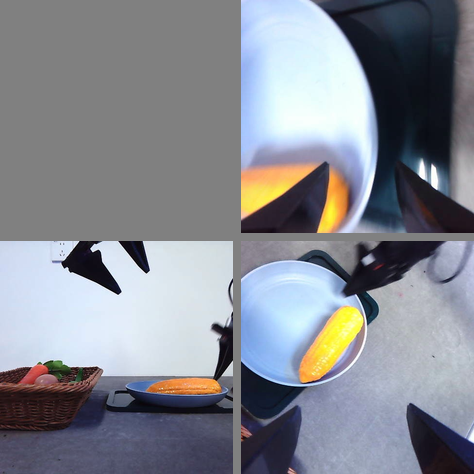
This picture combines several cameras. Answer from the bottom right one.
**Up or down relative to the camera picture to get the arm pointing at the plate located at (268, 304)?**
Head up to aim at the plate located at (268, 304).

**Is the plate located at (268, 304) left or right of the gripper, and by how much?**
About 136 mm left, I think.

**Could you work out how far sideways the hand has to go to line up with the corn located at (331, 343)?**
Roughly 34 mm left for the corn located at (331, 343).

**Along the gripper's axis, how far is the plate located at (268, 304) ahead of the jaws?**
Estimated 249 mm.

